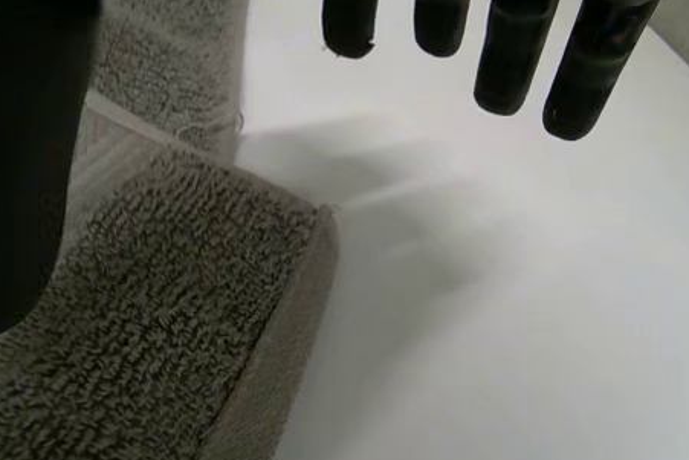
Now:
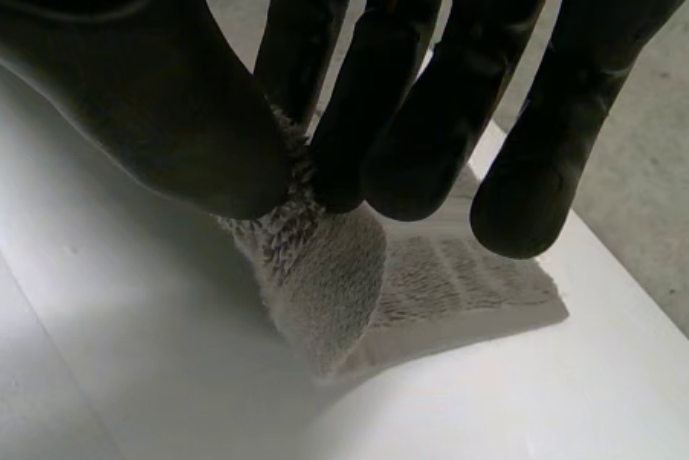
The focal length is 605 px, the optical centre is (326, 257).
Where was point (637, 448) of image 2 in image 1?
out of view
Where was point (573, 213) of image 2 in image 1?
out of view
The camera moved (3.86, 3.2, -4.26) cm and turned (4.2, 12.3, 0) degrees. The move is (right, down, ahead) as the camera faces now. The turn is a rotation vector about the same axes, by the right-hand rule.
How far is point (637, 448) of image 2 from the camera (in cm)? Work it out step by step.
In image 1: out of view, so can't triangulate
Depth ≈ 35.9 cm
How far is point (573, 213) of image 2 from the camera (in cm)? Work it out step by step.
In image 1: out of view, so can't triangulate
Depth ≈ 60.9 cm
